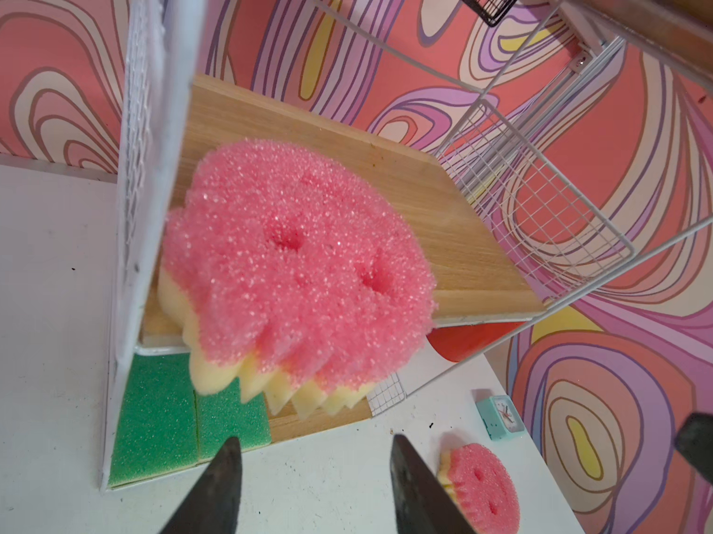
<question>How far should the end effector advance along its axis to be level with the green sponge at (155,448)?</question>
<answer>About 11.3 cm</answer>
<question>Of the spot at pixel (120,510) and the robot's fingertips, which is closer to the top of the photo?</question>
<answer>The robot's fingertips</answer>
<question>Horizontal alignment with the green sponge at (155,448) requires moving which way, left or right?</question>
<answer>Left</answer>
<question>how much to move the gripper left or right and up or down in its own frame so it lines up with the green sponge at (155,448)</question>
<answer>13.5 cm to the left and 15.3 cm down</answer>
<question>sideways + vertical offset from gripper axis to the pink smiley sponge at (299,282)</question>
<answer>0.5 cm to the left and 4.3 cm up</answer>
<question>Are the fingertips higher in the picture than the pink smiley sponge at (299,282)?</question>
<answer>No</answer>
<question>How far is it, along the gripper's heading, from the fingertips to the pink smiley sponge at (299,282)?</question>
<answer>About 2.3 cm</answer>
